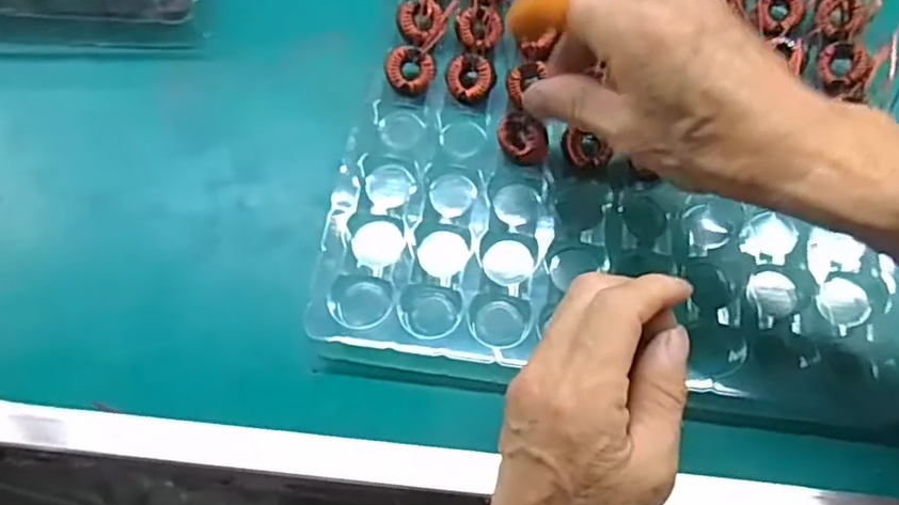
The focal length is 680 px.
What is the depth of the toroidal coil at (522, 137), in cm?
35.9
